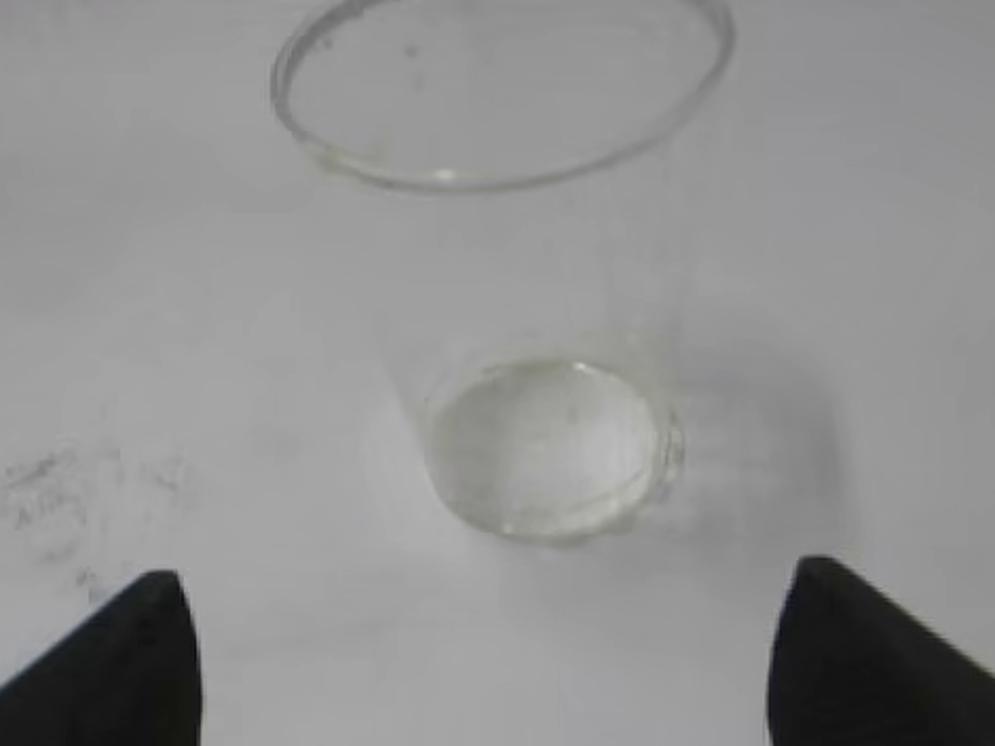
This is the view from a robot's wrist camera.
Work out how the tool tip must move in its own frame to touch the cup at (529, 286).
7 mm to the right; 28 mm up; 58 mm forward
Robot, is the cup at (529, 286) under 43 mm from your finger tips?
no
